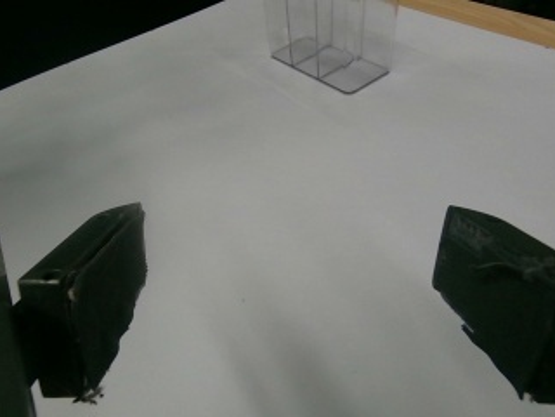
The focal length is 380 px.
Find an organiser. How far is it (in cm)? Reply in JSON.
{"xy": [332, 40], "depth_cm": 33.7}
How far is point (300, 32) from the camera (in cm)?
35.7
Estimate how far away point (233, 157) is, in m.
0.319
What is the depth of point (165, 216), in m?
0.286
